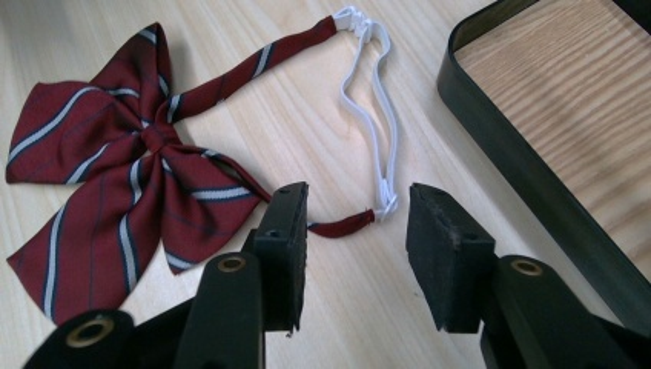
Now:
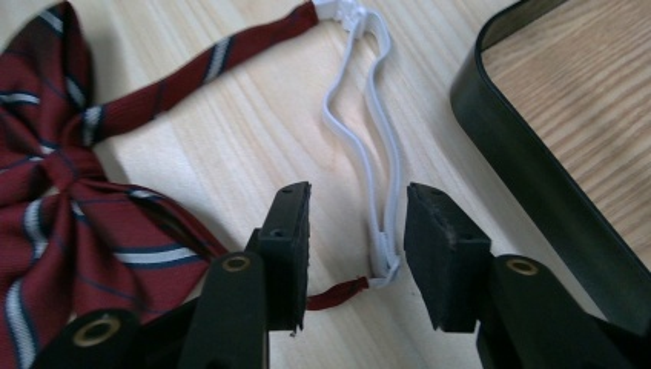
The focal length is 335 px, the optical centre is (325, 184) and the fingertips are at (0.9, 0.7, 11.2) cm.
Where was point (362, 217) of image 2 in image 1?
[370, 171]
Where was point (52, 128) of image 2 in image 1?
[149, 110]
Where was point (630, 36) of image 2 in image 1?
[573, 33]
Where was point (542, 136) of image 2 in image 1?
[505, 108]
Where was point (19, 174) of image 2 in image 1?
[123, 144]
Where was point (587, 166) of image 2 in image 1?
[538, 129]
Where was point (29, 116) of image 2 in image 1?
[131, 103]
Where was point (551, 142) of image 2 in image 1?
[513, 111]
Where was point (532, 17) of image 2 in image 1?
[497, 22]
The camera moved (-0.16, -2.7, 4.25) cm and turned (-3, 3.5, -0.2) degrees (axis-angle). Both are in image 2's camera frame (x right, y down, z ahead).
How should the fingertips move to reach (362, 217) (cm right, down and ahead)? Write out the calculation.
Same point in image 1: (370, 171)
Lens distortion: small
With the camera's turn undone = (370, 171) rotated by (3, -3.5, 0.2) degrees = (349, 154)
Shift in y = 154 − 217 = -63 px
Pixels from centre = 154 − 184 = -30 px
Depth = (focal length × move down − pixels from centre × move ahead) ÷ shift = (335 × (-2.7) − (-30) × 4.25) ÷ (-63) = (-904.5 − (-127.5)) ÷ (-63) = -777 ÷ (-63) = 12.3 cm
Right of the camera = (x − centre x) × depth ÷ focal length = (362 − 325) × 12.3 ÷ 335 = 1.4 cm
Down from the camera = (y − centre y) × depth ÷ focal length = (217 − 184) × 12.3 ÷ 335 = 1.2 cm
From the fingertips = (right, down, depth) − fingertips = (1.4, 1.2, 12.3) − (0.9, 0.7, 11.2) = (0.5, 0.5, 1.1) cm
Between the fingers? maybe
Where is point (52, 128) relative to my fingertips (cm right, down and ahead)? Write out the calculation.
Same point in image 1: (149, 110)
Lens distortion: small
With the camera's turn undone = (149, 110) rotated by (3, -3.5, 0.2) degrees = (120, 88)
Shift in x = 120 − 52 = 68 px
Pixels from centre = 120 − 325 = -205 px
Depth = (focal length × move right − pixels from centre × move ahead) ÷ shift = (335 × (-0.16) − (-205) × 4.25) ÷ 68 = (-53.6 − (-871.25)) ÷ 68 = 817.65 ÷ 68 = 12.0 cm
Right of the camera = (x − centre x) × depth ÷ focal length = (52 − 325) × 12.0 ÷ 335 = -9.8 cm
Down from the camera = (y − centre y) × depth ÷ focal length = (128 − 184) × 12.0 ÷ 335 = -2.0 cm
From the fingertips = (right, down, depth) − fingertips = (-9.8, -2.0, 12.0) − (0.9, 0.7, 11.2) = (-10.7, -2.7, 0.8) cm
Between the fingers? no
